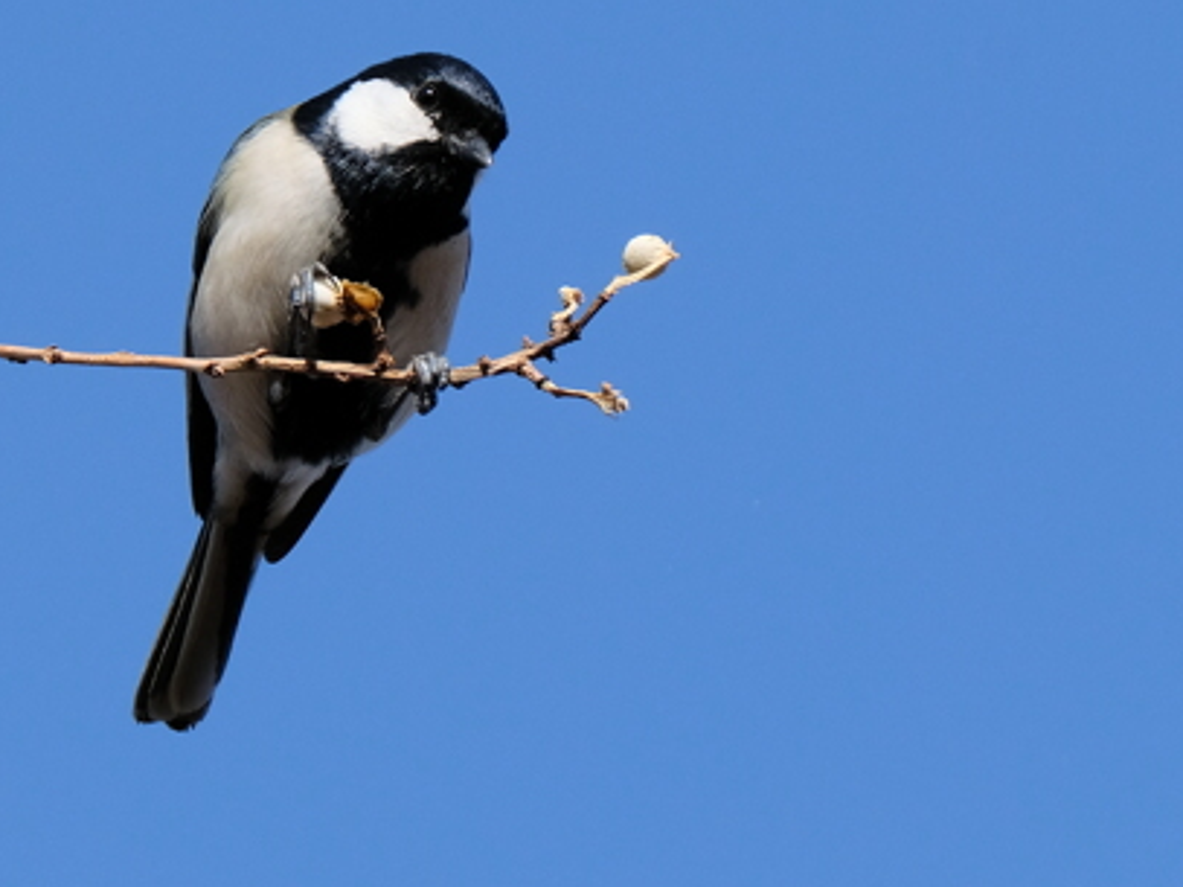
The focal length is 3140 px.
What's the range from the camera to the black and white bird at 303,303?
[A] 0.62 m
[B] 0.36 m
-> A
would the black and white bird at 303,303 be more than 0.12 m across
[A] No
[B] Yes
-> A
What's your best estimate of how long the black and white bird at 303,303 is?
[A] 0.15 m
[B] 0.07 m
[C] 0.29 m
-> A
